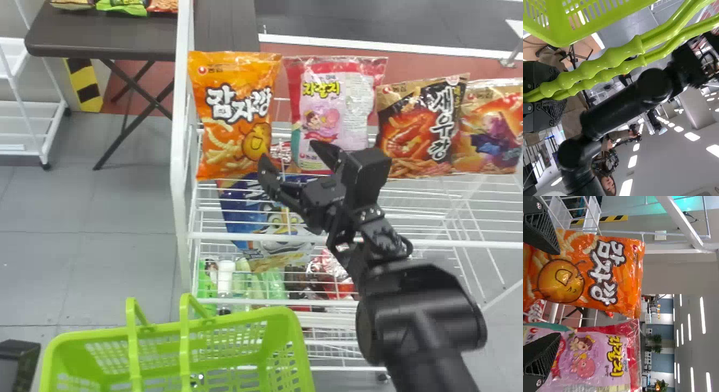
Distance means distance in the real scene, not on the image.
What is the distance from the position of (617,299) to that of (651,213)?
1.800 metres

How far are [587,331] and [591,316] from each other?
75.0cm

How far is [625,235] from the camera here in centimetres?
172.9

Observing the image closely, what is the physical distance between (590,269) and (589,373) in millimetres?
162

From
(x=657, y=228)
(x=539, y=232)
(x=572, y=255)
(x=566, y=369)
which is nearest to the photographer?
(x=539, y=232)

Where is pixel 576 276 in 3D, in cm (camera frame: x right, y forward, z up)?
(-7.3, 27.1, 2.9)

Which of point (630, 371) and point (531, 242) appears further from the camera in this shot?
point (630, 371)

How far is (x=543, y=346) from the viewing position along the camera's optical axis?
0.411 ft

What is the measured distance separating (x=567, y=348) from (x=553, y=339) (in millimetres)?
98

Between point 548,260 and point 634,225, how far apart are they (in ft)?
5.672

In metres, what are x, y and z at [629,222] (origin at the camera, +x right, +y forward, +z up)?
(0.101, 1.836, 0.821)

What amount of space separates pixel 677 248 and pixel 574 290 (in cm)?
23.1

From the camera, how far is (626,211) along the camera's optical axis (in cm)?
187.8

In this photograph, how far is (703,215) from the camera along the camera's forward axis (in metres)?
1.574

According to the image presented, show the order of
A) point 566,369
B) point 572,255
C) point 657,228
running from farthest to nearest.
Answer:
point 657,228 → point 572,255 → point 566,369

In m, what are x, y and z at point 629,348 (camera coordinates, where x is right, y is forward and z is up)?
(0.015, 0.271, -0.092)

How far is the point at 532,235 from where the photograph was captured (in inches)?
4.88

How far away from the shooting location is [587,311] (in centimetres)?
98.5

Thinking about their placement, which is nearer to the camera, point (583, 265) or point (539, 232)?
point (539, 232)

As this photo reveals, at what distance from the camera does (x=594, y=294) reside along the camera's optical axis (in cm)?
28.3

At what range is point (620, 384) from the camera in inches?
9.17

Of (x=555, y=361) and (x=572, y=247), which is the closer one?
(x=555, y=361)

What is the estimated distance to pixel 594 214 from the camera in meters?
1.716
